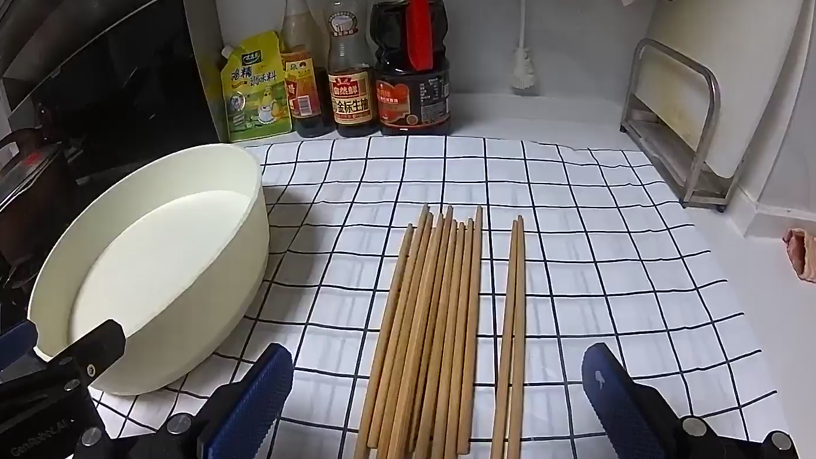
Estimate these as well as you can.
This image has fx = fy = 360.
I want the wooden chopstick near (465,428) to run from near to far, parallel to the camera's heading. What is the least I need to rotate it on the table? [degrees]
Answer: roughly 14 degrees
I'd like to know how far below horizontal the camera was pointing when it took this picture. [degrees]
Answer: roughly 39 degrees
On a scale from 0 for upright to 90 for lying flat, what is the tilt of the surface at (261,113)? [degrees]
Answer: roughly 21 degrees
